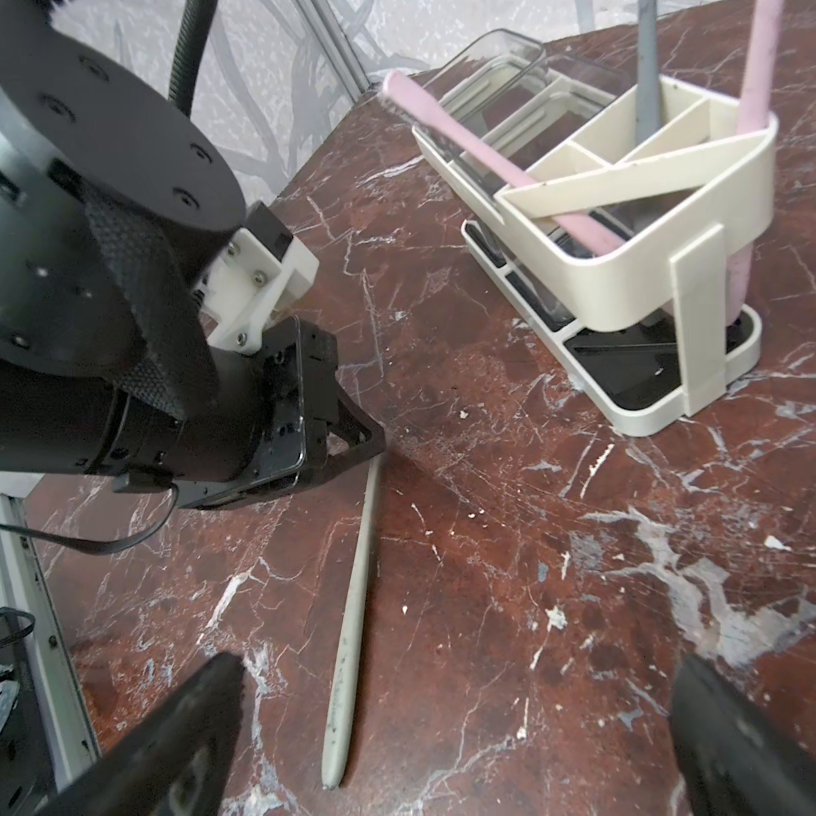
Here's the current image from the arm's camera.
<question>Project the fingertip-to-toothbrush at (406, 94) vector onto the approach axis: how long is it in centimeters? Tell me briefly.</question>
<answer>Still 14.3 centimeters.</answer>
<question>The toothbrush at (406, 94): how far above or below the gripper axis, as the wrist camera sees it in centimeters? Tell me briefly.</question>
<answer>Approximately 11.0 centimeters up.</answer>
<question>Is the toothbrush at (406, 94) further left than the gripper is? True or false?</question>
<answer>true</answer>
